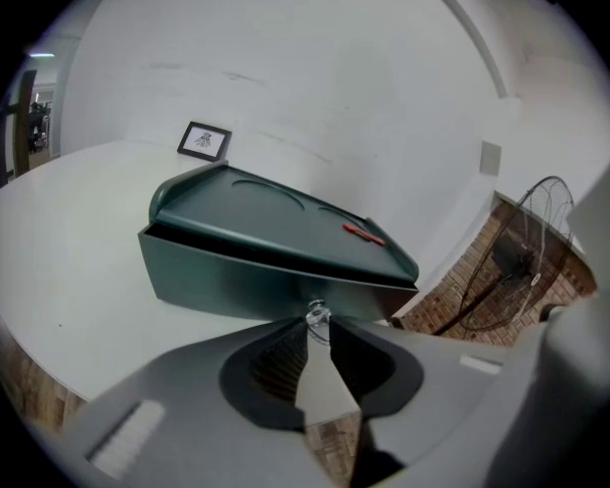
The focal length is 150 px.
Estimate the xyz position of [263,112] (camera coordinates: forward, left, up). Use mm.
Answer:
(373, 132, 404)

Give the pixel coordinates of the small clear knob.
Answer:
(317, 314)

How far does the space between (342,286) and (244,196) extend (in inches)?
4.69

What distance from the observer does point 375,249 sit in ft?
0.56

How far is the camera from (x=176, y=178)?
0.08 m

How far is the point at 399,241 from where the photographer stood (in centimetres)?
78.1

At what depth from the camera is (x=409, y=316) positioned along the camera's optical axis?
1103 mm

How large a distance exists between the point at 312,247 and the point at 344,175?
52.7cm

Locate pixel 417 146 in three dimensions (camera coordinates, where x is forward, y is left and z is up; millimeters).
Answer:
(502, -488, 434)

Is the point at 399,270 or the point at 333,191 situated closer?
the point at 399,270

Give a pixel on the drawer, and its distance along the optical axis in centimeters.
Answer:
[240, 286], 11.4 centimeters

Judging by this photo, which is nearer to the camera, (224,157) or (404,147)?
(224,157)

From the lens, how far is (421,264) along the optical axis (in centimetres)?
91.9

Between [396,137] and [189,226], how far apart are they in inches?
28.33

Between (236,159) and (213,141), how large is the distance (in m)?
0.09

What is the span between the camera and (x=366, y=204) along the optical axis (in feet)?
2.06

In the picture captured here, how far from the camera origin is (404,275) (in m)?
0.15

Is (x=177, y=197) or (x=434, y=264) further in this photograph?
(x=434, y=264)

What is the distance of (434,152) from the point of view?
522 millimetres
